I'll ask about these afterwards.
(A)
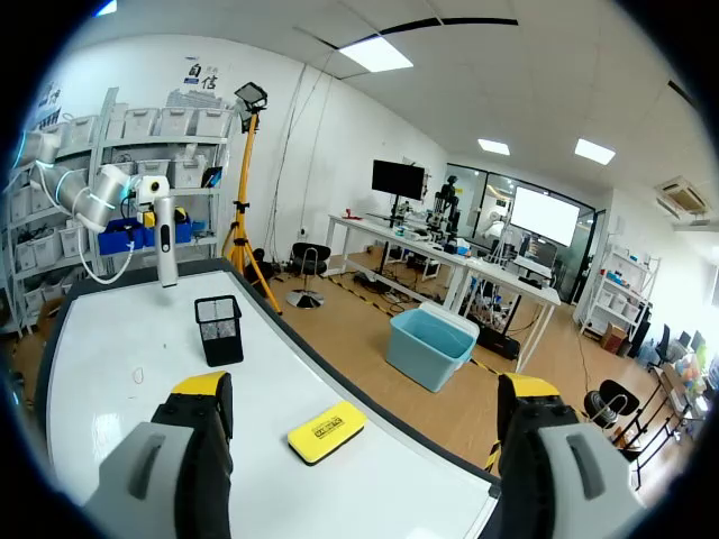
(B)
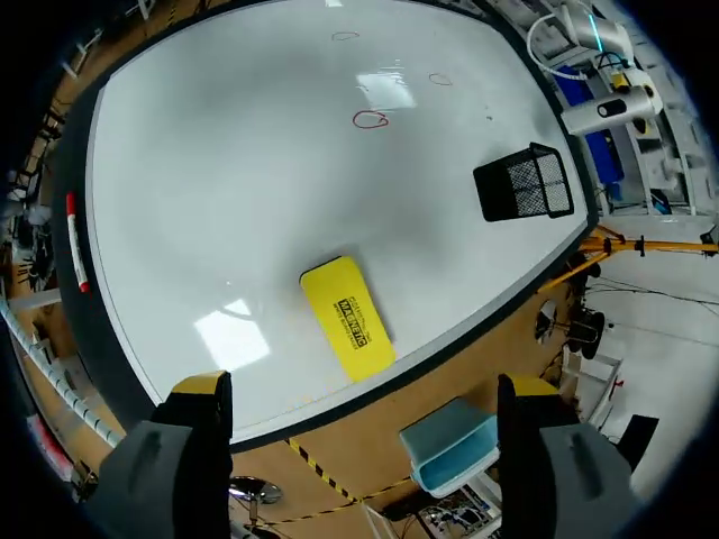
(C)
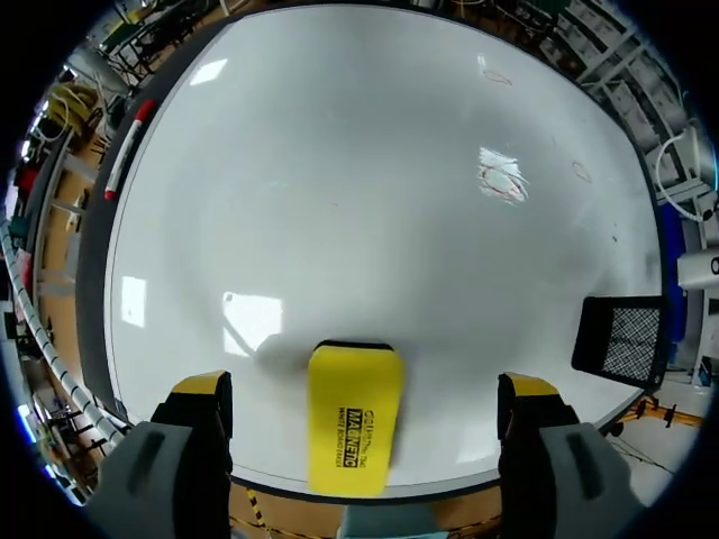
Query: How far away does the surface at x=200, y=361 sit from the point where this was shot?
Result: 0.4 ft
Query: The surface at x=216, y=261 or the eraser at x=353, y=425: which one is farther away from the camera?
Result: The surface at x=216, y=261
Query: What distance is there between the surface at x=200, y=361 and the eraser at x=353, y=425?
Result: 0.4 ft
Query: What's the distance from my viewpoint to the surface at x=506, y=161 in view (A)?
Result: 13.9 ft
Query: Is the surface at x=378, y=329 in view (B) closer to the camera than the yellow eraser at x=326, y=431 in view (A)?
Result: Yes
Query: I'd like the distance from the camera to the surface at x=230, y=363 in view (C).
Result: 0.4 ft
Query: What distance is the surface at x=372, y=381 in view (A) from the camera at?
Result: 4.6 ft
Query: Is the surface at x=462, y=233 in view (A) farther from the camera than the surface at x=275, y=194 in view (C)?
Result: Yes
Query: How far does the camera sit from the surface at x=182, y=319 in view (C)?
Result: 0.4 ft
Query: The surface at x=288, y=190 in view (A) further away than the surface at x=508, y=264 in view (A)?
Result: Yes
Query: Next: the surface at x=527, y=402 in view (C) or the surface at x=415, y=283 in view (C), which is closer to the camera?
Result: The surface at x=527, y=402 in view (C)
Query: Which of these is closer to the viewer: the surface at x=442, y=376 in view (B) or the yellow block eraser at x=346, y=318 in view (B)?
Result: The yellow block eraser at x=346, y=318 in view (B)
